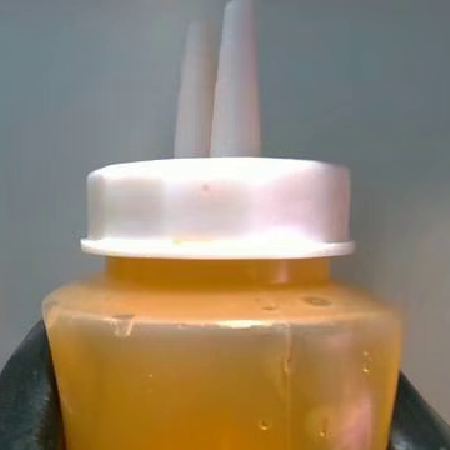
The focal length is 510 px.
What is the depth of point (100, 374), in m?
0.061
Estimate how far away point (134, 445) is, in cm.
6.0
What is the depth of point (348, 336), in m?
0.060
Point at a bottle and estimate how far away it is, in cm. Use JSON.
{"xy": [221, 411], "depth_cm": 5.7}
